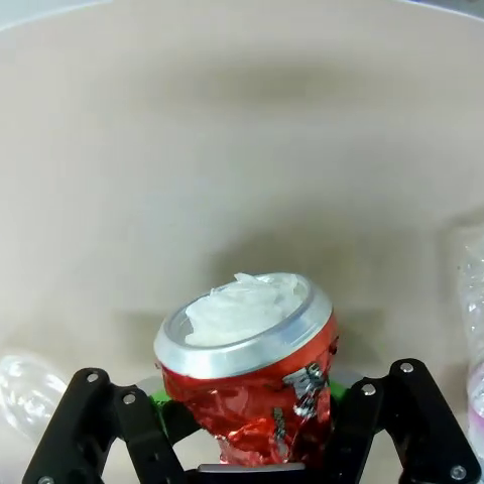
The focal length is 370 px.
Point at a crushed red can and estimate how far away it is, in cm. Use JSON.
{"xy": [256, 390], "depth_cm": 9.5}
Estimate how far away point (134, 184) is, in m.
0.149
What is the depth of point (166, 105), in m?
0.141
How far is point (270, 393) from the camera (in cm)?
9.5
